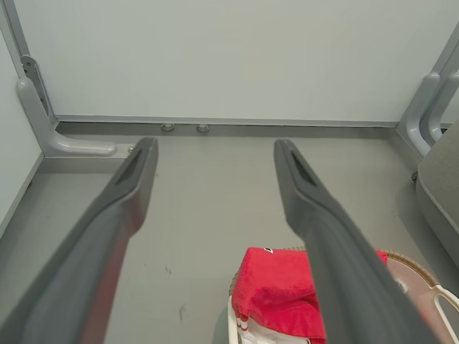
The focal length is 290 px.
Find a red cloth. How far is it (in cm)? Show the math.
Location: (274, 298)
Edges: (279, 331), (285, 250)
Span in pixels = √((285 - 279)² + (331 - 250)²) = 81 px
True span ≈ 9.8 cm
Distance = focal length × true span / span in pixels = 290 × 9.8 / 81 = 35.1 cm
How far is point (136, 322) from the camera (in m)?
0.493
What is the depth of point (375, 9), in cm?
62.8
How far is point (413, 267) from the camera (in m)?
0.428
